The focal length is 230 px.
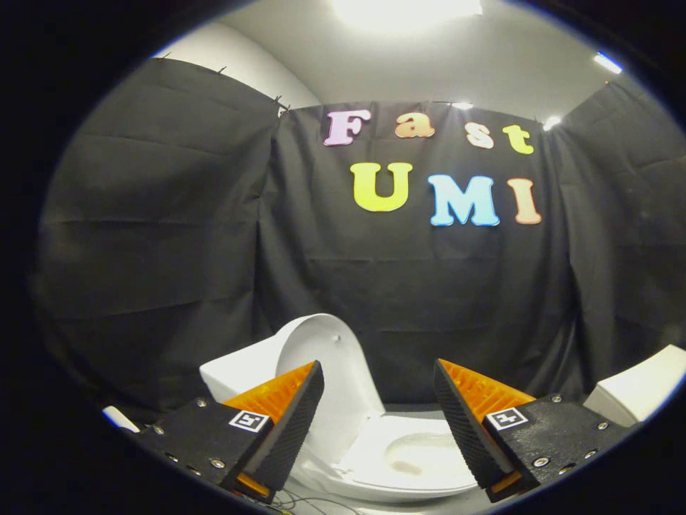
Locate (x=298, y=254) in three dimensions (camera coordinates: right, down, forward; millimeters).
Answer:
(-225, -19, 1140)

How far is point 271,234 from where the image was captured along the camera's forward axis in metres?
1.152

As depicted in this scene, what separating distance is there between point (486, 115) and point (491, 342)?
1624 millimetres

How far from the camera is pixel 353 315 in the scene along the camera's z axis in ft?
3.592

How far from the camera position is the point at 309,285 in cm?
114.0

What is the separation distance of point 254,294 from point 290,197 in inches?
23.78

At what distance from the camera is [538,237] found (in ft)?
2.894

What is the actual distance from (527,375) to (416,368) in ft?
2.362

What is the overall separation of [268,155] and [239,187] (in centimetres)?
32.6

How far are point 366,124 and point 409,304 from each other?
120.7 cm

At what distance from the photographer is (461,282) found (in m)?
0.982

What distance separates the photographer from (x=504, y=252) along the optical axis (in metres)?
0.934

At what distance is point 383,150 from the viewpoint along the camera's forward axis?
113.5cm

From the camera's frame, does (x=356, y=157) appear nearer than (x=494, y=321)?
No

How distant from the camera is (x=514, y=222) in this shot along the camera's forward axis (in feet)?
3.039

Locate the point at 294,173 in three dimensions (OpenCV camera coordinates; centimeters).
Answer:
(-27.8, -51.2, 114.7)

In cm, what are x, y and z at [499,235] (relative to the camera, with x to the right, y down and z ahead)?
(77.1, -13.0, 94.9)

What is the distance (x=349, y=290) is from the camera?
1.101 m

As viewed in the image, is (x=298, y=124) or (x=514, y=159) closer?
(x=514, y=159)

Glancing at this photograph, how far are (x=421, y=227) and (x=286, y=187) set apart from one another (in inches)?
28.99
